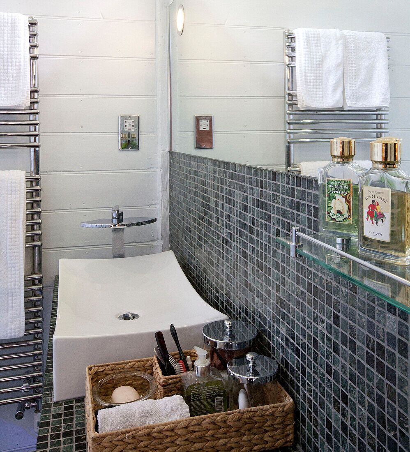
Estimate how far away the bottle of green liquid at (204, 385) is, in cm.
78.8
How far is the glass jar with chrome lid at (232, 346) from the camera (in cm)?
86.7
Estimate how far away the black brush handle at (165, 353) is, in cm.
90.9
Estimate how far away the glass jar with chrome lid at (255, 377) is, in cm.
78.5
